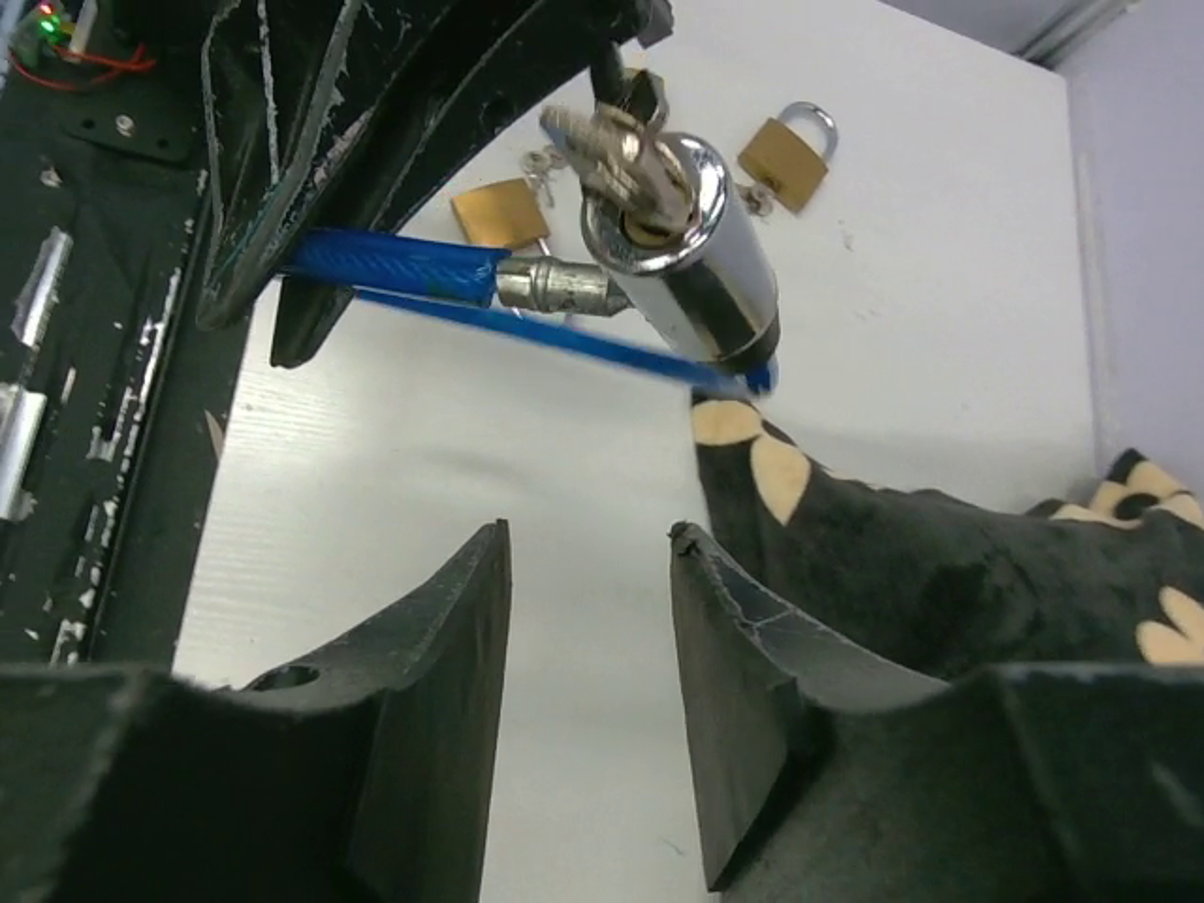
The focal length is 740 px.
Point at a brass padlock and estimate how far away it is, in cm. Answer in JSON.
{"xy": [776, 158], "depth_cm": 59.1}
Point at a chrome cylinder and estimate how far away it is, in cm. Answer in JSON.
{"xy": [700, 283], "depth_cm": 11.7}
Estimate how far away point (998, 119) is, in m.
0.708
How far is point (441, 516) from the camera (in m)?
0.463
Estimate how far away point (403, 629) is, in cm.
9.1
